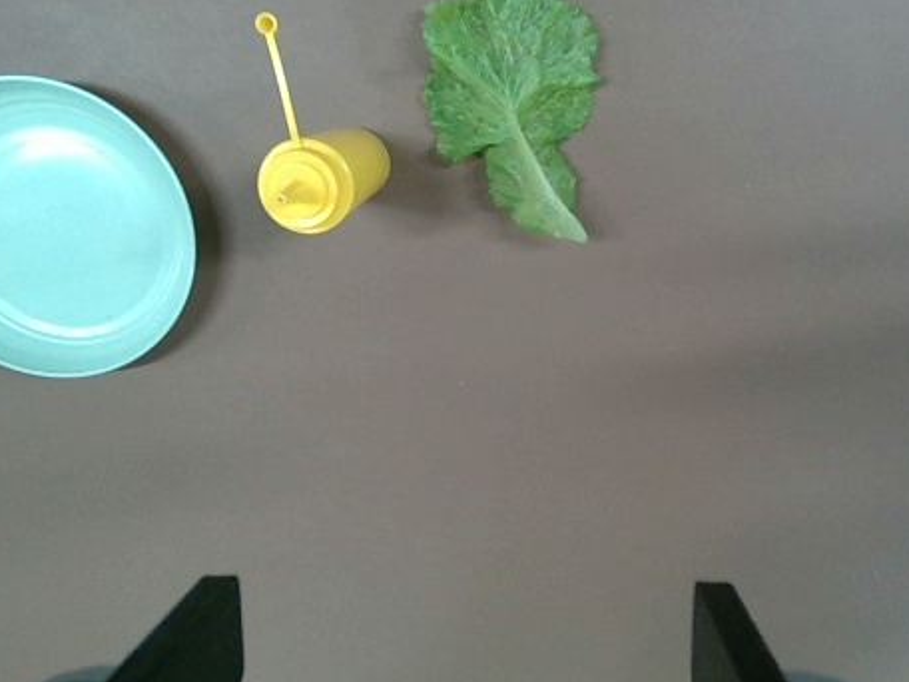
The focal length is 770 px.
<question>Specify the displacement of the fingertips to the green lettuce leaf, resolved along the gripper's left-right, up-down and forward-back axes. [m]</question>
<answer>Right 0.006 meters, up 0.173 meters, forward 0.343 meters</answer>
